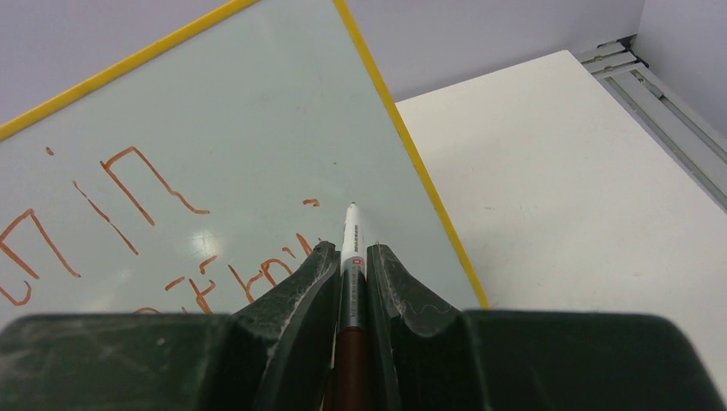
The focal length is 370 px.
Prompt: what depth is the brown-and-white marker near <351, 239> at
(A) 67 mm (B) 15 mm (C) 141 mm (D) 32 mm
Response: (C)

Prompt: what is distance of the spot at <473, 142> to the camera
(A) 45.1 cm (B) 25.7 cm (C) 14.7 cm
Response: (A)

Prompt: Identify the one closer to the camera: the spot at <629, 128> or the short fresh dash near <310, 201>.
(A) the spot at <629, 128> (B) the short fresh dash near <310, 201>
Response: (B)

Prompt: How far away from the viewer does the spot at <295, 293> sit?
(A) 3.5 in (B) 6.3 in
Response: (A)

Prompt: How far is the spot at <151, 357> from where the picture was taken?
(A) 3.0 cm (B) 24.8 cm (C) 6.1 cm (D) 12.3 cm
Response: (A)

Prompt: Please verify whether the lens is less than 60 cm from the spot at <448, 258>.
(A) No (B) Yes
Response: (B)

